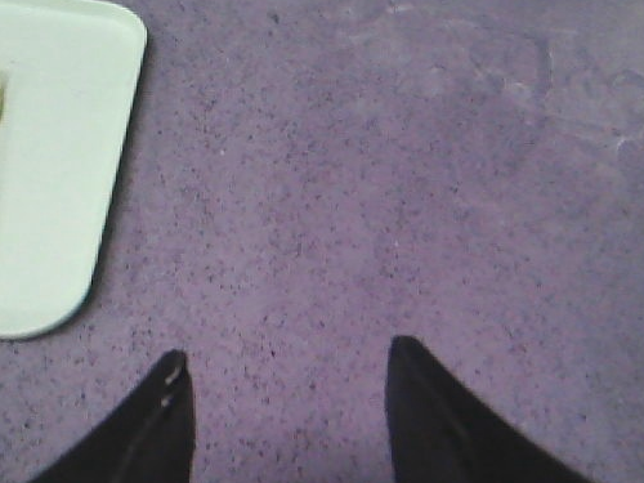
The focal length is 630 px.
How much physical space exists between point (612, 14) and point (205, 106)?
15.03 inches

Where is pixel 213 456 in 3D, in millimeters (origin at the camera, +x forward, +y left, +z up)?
(296, 51, -100)

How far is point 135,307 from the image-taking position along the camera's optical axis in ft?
1.08

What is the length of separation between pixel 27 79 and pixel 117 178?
10.0cm

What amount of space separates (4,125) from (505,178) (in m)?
0.32

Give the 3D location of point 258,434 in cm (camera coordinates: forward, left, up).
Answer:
(30.5, 3.1, -9.2)

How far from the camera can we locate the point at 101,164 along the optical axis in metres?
0.37

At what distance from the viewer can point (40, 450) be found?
28.3cm

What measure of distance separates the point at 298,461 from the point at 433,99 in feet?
0.91

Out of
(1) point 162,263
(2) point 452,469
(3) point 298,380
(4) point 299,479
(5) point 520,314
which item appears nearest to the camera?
(2) point 452,469

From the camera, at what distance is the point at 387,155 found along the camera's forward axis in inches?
16.66

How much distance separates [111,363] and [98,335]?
0.67 inches

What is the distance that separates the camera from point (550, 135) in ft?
1.52

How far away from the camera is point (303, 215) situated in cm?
38.3

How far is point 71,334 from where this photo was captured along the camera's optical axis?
12.40 inches

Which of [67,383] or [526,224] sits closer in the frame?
[67,383]

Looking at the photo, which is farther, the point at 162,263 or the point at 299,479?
the point at 162,263

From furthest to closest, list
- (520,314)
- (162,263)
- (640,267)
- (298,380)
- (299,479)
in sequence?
(640,267), (520,314), (162,263), (298,380), (299,479)

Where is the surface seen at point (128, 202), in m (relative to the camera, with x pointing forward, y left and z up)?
(0.365, 0.114, 0.023)

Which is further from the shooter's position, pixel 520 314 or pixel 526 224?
pixel 526 224

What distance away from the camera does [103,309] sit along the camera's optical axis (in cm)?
32.6

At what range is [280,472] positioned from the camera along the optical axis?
298 millimetres

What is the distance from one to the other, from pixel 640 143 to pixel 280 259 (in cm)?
29.3
